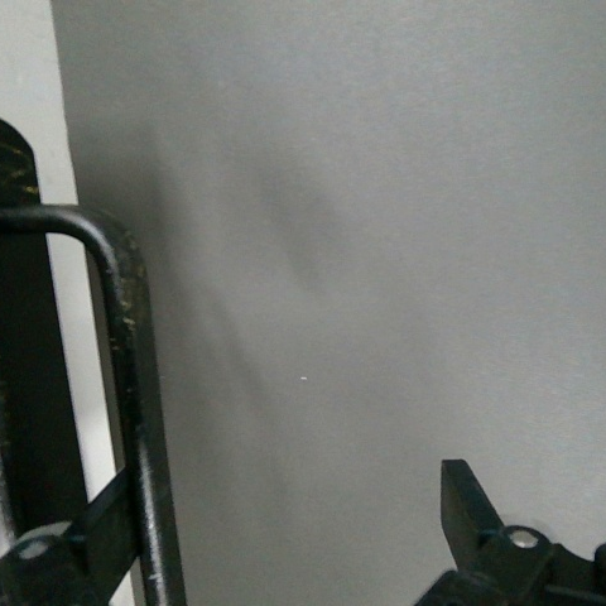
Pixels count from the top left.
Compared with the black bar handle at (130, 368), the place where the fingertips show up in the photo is lower.
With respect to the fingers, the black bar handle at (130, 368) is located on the left.
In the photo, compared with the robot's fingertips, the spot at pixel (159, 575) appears lower.
